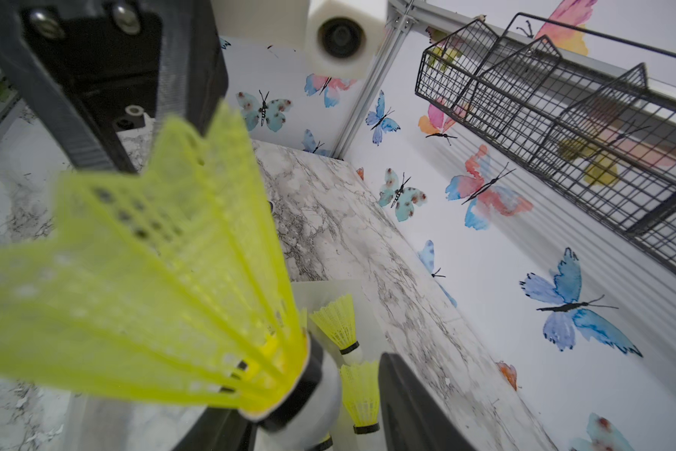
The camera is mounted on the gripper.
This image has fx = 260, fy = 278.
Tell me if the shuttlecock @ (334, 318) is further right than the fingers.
yes
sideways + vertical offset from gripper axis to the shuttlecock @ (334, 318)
right by 0.9 in / down by 5.6 in
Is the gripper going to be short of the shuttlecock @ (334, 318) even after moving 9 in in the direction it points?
no
